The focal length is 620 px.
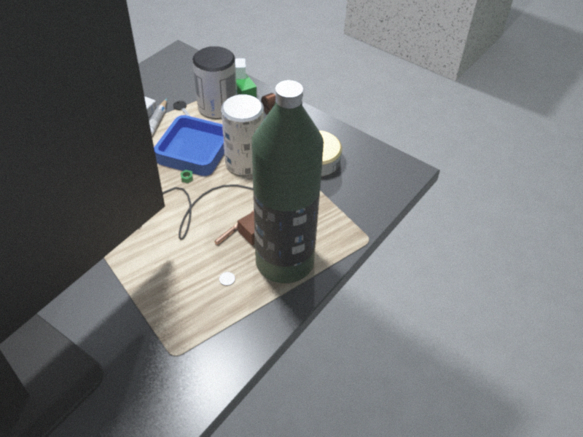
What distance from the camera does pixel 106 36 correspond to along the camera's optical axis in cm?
63.7

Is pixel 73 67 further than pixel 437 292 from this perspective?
No

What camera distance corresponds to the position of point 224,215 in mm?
986

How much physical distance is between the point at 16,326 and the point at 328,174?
1.757 feet

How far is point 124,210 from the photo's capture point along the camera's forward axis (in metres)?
0.799

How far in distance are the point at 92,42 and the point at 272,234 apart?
1.084 feet

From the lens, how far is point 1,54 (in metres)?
0.548

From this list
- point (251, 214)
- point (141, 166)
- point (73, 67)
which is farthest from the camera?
point (251, 214)

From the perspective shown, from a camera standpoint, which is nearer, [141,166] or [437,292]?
[141,166]

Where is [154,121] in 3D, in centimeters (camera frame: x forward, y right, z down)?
(110.9, -24.4, -17.3)

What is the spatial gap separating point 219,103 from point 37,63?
1.781ft

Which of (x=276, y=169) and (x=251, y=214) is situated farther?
(x=251, y=214)

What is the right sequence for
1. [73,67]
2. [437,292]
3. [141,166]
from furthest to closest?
1. [437,292]
2. [141,166]
3. [73,67]

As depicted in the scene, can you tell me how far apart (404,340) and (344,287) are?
0.799 ft

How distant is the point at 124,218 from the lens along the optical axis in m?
0.807

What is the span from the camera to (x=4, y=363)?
70.2cm

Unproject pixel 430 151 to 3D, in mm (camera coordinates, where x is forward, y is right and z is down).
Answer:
(2326, 517, -251)

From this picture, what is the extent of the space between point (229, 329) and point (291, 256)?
0.427ft

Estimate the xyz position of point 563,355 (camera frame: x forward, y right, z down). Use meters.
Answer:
(1.769, 0.771, 0.387)

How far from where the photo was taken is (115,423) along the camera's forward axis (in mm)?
760

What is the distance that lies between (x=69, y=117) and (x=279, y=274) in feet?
1.214

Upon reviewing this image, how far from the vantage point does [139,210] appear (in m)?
0.825

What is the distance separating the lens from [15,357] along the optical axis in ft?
2.637
